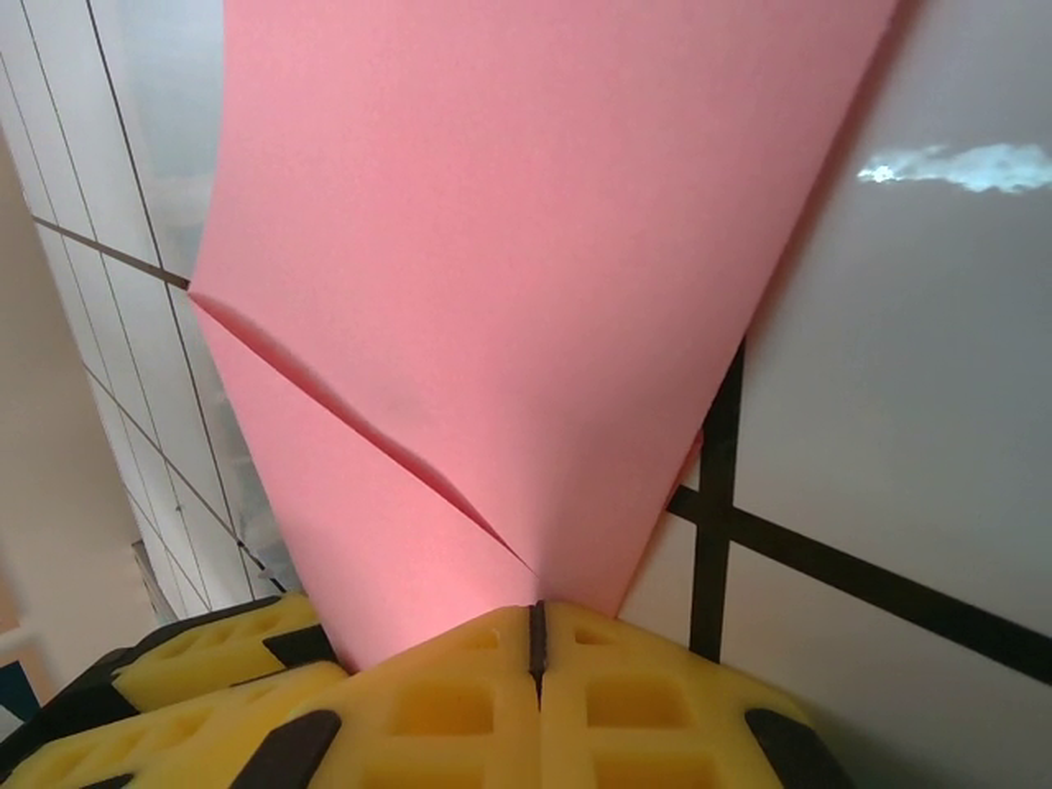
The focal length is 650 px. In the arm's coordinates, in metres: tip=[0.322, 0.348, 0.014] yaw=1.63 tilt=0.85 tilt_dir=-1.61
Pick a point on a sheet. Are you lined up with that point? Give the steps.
Sheet: at (526, 247)
Where the gripper would land, going straight down: (550, 634)
Offset right in the image ≈ -0.001 m
Offset up in the image ≈ 0.055 m
Image right, in the arm's axes = (cos(yaw), sin(yaw)) = (cos(1.63), sin(1.63)) = (-0.059, 0.998)
Image up, in the arm's axes = (-sin(yaw), cos(yaw)) = (-0.998, -0.059)
Move = offset right * image right + offset up * image up = -0.001 * (-0.059, 0.998) + 0.055 * (-0.998, -0.059) = (-0.055, -0.004) m
New position = tip + move = (0.322, 0.348) + (-0.055, -0.004) = (0.267, 0.344) m
Length of the move = sqrt((-0.055)^2 + (-0.004)^2) = 0.055 m
Lined up (within 0.02 m)? 0.055 >= 0.02, so no
